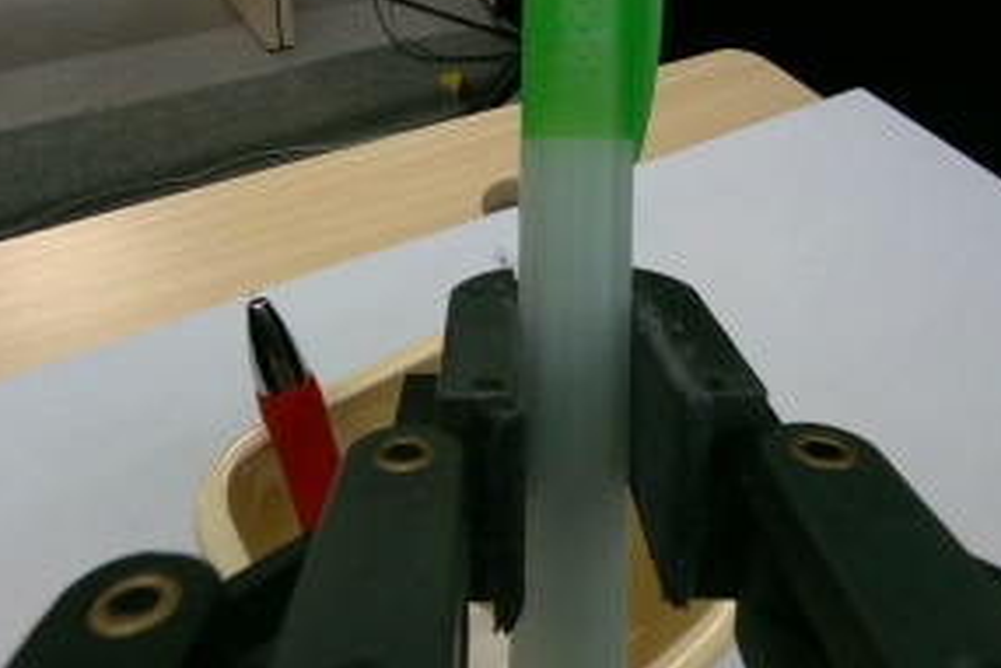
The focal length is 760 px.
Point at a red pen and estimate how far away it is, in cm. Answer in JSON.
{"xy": [295, 428], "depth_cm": 13.5}
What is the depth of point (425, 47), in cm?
179.8
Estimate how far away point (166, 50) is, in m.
1.667
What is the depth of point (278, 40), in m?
1.691
